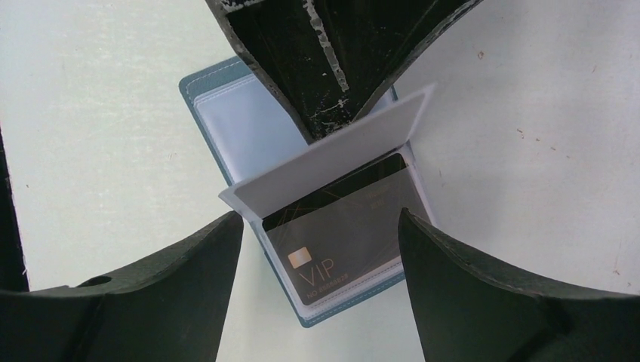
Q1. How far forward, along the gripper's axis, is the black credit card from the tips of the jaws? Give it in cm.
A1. About 0.7cm

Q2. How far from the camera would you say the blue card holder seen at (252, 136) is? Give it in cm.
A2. About 16.2cm

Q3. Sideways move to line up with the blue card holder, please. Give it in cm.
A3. Left 3.3cm

